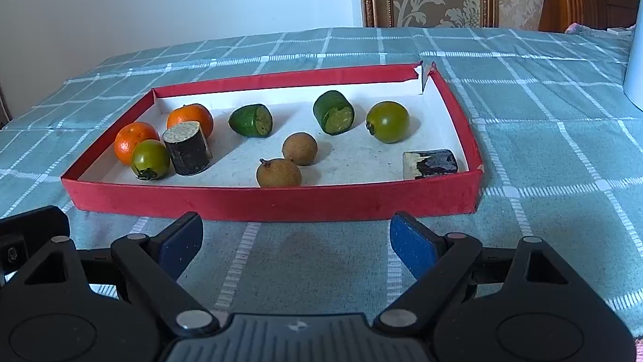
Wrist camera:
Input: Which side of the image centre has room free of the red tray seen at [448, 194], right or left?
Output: left
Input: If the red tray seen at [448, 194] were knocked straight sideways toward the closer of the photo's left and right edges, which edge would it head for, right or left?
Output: right
